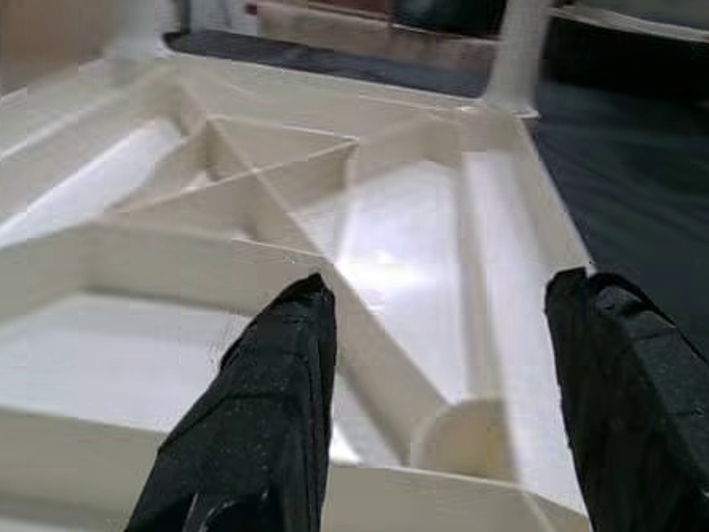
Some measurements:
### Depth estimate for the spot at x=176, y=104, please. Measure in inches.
The spot at x=176, y=104 is at a depth of 18.6 inches.

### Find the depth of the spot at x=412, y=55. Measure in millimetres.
In camera coordinates, the spot at x=412, y=55 has a depth of 1116 millimetres.

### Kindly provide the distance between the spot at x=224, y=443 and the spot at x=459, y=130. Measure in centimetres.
The real-world distance between the spot at x=224, y=443 and the spot at x=459, y=130 is approximately 43.1 centimetres.

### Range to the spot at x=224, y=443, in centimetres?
The camera is separated from the spot at x=224, y=443 by 6.7 centimetres.

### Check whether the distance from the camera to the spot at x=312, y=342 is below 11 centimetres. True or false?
true

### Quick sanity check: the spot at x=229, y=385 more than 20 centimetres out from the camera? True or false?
false

